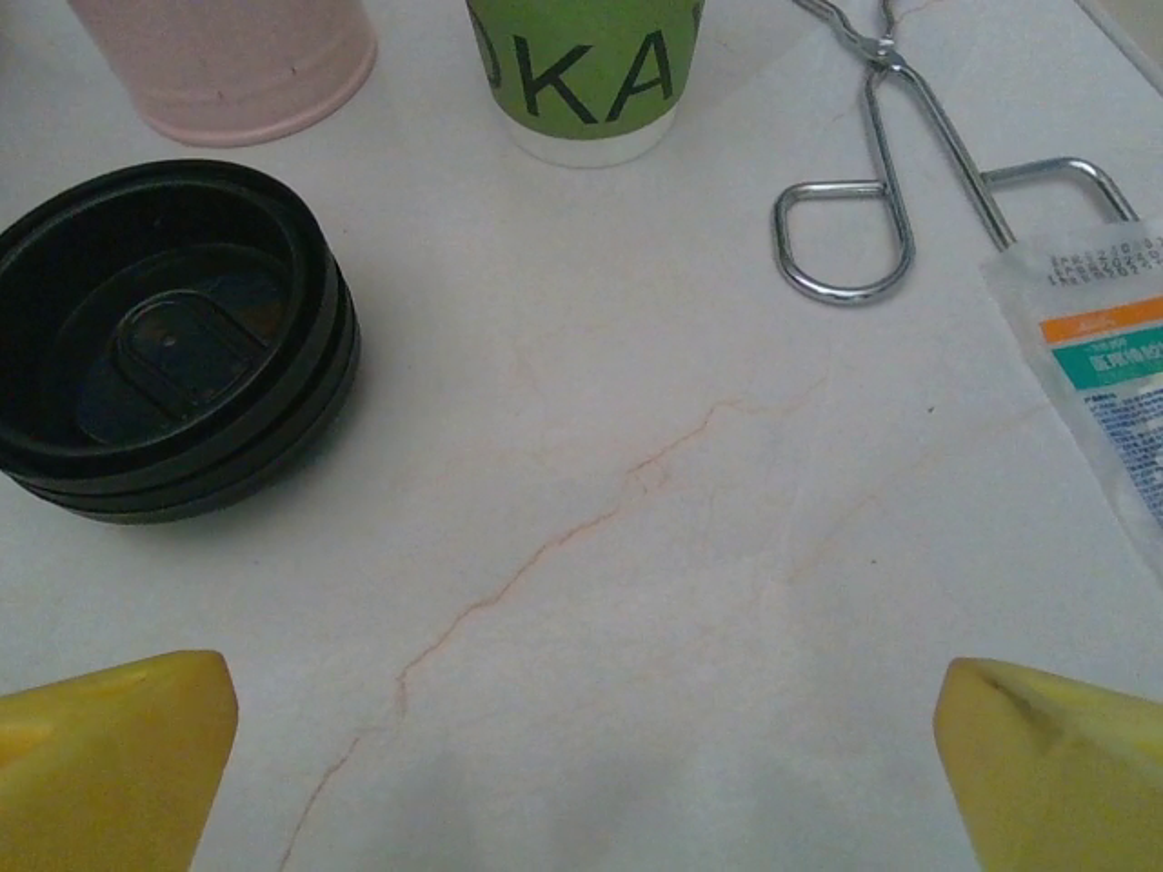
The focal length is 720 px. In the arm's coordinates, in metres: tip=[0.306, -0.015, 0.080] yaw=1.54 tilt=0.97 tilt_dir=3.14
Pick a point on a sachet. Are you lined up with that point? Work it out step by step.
Sachet: pixel (1109, 382)
Going straight down, the gripper lands at: (597, 744)
Error right in the image ≈ 0.134 m
Error up in the image ≈ 0.087 m
Image right, in the arm's axes = (cos(yaw), sin(yaw)) = (cos(1.54), sin(1.54)) = (0.031, 1.000)
Image up, in the arm's axes = (-sin(yaw), cos(yaw)) = (-1.000, 0.031)
Move = error right × image right + error up × image up = 0.134 × (0.031, 1.000) + 0.087 × (-1.000, 0.031) = (-0.083, 0.137) m
Target = tip + move = (0.306, -0.015) + (-0.083, 0.137) = (0.223, 0.122) m
Length of the move = √((-0.083)² + 0.137²) = 0.160 m
Lined up (within 0.02 m)? 0.160 ≥ 0.02, so no
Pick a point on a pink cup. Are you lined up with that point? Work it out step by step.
Pink cup: pixel (228, 62)
Going straight down, the gripper lands at: (597, 744)
Error right in the image ≈ -0.115 m
Error up in the image ≈ 0.193 m
Image right, in the arm's axes = (cos(yaw), sin(yaw)) = (cos(1.54), sin(1.54)) = (0.031, 1.000)
Image up, in the arm's axes = (-sin(yaw), cos(yaw)) = (-1.000, 0.031)
Move = error right × image right + error up × image up = -0.115 × (0.031, 1.000) + 0.193 × (-1.000, 0.031) = (-0.197, -0.109) m
Target = tip + move = (0.306, -0.015) + (-0.197, -0.109) = (0.109, -0.124) m
Length of the move = √((-0.197)² + (-0.109)²) = 0.225 m
Lined up (within 0.02 m)? 0.225 ≥ 0.02, so no
